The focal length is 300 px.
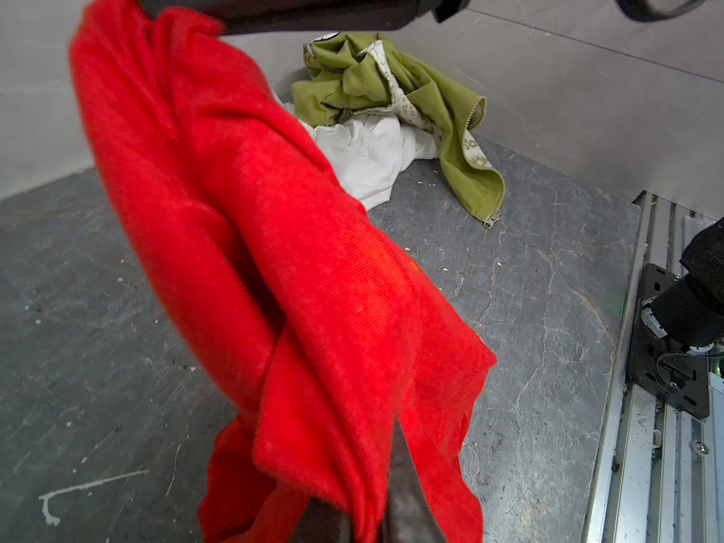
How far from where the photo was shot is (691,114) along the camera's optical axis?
464mm

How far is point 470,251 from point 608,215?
28.6 centimetres

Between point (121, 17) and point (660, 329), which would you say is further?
point (660, 329)

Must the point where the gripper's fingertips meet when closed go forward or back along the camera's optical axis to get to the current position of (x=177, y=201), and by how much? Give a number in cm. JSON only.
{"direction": "back", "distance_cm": 2.1}

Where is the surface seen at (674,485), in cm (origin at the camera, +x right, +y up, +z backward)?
(28.0, -17.9, -27.2)

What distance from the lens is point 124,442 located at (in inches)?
10.05

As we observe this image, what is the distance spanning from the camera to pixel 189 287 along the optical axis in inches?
2.97

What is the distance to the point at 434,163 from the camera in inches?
21.65

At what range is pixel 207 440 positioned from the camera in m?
0.26

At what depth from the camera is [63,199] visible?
0.41m

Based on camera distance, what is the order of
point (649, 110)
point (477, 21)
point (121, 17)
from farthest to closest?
point (477, 21)
point (649, 110)
point (121, 17)

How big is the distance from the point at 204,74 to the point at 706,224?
0.76 meters

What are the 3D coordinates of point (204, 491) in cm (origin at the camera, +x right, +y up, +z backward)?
(-11.9, -15.6, -24.0)

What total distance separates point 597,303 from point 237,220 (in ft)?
1.50

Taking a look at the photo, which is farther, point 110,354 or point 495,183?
point 495,183

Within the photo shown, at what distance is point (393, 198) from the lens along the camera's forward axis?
47.6 centimetres

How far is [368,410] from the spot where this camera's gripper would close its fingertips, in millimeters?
33

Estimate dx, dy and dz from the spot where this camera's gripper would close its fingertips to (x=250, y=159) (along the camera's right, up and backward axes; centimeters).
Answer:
(-2.9, 7.3, 2.0)

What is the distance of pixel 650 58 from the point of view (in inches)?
18.09

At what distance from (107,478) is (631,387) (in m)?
0.49

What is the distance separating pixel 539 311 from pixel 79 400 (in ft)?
1.56

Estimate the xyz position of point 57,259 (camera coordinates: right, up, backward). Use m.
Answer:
(-0.348, 0.014, -0.354)

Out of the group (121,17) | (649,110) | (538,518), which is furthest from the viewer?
(649,110)

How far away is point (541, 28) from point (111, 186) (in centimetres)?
70.7

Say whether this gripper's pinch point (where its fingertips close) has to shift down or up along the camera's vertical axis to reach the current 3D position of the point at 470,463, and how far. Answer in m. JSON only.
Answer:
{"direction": "down", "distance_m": 0.108}

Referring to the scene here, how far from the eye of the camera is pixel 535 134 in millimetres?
616

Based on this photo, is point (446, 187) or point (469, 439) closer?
point (469, 439)
